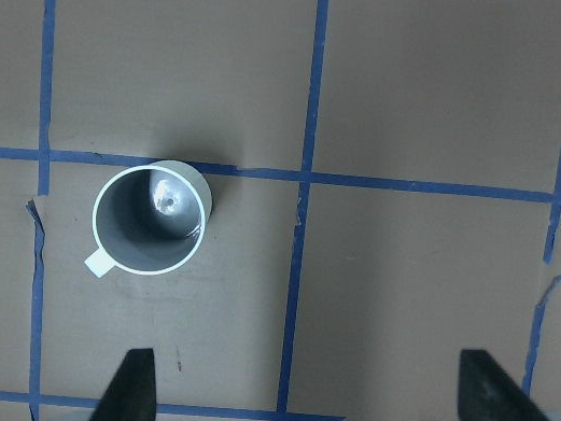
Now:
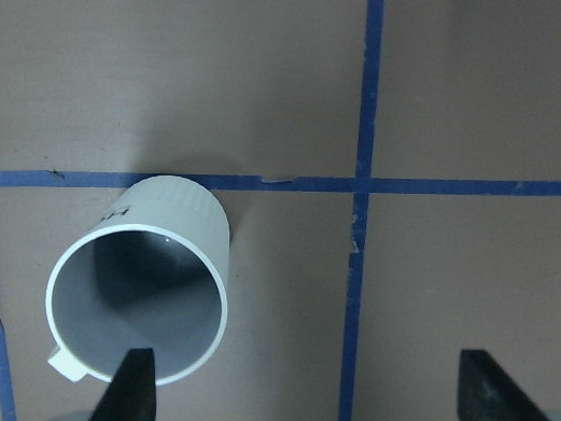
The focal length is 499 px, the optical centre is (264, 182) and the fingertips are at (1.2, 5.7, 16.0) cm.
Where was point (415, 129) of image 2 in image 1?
[342, 140]
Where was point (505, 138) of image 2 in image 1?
[402, 150]
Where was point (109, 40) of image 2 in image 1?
[143, 69]
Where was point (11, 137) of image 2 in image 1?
[70, 127]
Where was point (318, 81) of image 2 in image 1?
[278, 104]
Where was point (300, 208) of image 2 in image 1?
[262, 190]
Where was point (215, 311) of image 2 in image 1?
[195, 253]
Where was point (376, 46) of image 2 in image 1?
[317, 84]
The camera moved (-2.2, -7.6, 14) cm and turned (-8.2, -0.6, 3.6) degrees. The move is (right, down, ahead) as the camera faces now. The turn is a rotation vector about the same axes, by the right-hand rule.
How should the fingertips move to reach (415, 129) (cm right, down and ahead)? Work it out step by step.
In image 1: (342, 140)
Lens distortion: small
Corrected for the turn = (342, 140) rotated by (8.2, 0.6, -3.6) degrees = (344, 61)
Disparity in x = 344 - 415 = -71 px
Pixels from centre = 344 - 264 = 80 px
Depth = (focal length × move right - pixels from centre × move ahead) / disparity = (499 × (-2.2) - 80 × 14) / (-71) = (-1097.8 - 1120) / (-71) = -2217.8 / (-71) = 31.2 cm
Right of the camera = (x - centre x) × depth / focal length = (415 - 264) × 31.2 / 499 = 9.4 cm
Down from the camera = (y - centre y) × depth / focal length = (129 - 182) × 31.2 / 499 = -3.3 cm
Offset = (right, down, depth) - fingertips = (9.4, -3.3, 31.2) - (1.2, 5.7, 16.0) = (8.2, -9.0, 15.2) cm
Would closing now pinch that exact spot? no
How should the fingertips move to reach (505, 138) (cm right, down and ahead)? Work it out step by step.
In image 1: (402, 150)
Lens distortion: small
Corrected for the turn = (402, 150) rotated by (8.2, 0.6, -3.6) degrees = (406, 68)
Disparity in x = 406 - 505 = -99 px
Pixels from centre = 406 - 264 = 142 px
Depth = (focal length × move right - pixels from centre × move ahead) / disparity = (499 × (-2.2) - 142 × 14) / (-99) = (-1097.8 - 1988) / (-99) = -3085.8 / (-99) = 31.2 cm
Right of the camera = (x - centre x) × depth / focal length = (505 - 264) × 31.2 / 499 = 15.1 cm
Down from the camera = (y - centre y) × depth / focal length = (138 - 182) × 31.2 / 499 = -2.8 cm
Offset = (right, down, depth) - fingertips = (15.1, -2.8, 31.2) - (1.2, 5.7, 16.0) = (13.9, -8.5, 15.2) cm
Would closing now pinch that exact spot? no
